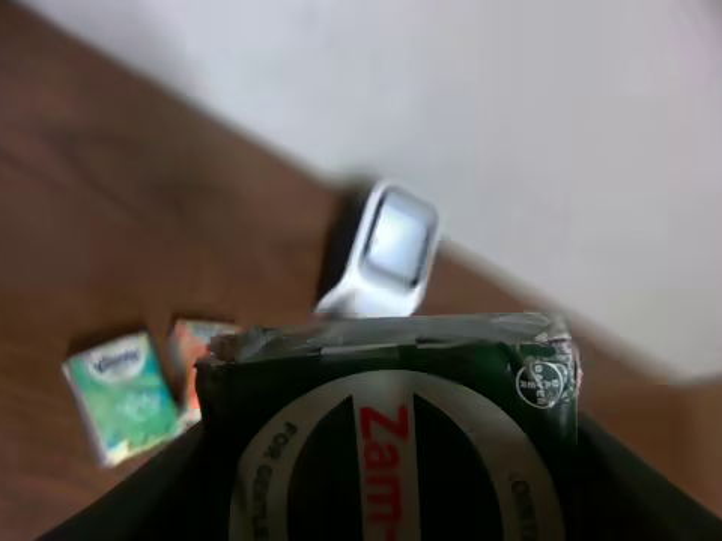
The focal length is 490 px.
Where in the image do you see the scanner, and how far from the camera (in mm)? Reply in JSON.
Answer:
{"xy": [387, 256], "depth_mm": 455}

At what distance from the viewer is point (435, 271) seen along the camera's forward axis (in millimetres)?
595

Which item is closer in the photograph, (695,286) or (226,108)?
(226,108)

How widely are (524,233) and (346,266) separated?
24.7 centimetres

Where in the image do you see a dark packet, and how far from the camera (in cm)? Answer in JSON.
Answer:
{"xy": [394, 429], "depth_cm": 7.7}

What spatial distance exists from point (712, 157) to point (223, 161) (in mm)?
451

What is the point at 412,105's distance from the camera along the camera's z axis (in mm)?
418

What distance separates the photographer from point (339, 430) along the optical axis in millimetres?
78

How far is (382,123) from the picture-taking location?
440mm

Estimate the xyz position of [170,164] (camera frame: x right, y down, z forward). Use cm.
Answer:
(-16.5, -9.2, 43.2)

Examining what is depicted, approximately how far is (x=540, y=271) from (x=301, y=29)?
17.07 inches

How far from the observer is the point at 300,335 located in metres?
0.083

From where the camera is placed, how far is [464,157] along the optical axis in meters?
0.464

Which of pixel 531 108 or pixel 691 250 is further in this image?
pixel 691 250

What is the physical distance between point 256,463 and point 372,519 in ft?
0.068

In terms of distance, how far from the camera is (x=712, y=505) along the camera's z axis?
84.2 cm

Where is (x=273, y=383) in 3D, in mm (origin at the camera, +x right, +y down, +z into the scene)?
(-14, 18, 78)

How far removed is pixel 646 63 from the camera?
359 millimetres

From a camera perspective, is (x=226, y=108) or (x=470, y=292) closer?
(x=226, y=108)
